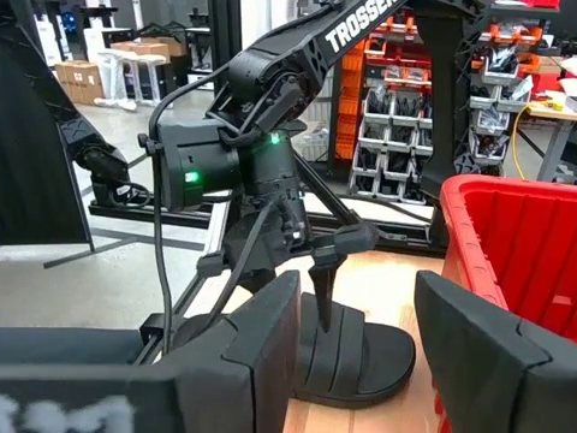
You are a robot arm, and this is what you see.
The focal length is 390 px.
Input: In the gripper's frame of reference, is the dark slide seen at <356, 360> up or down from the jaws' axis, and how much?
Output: 216 mm down.
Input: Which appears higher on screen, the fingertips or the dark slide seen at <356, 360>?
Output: The fingertips.
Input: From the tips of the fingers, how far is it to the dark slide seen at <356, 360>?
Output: Roughly 311 mm.
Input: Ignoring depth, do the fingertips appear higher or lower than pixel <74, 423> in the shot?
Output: Higher.
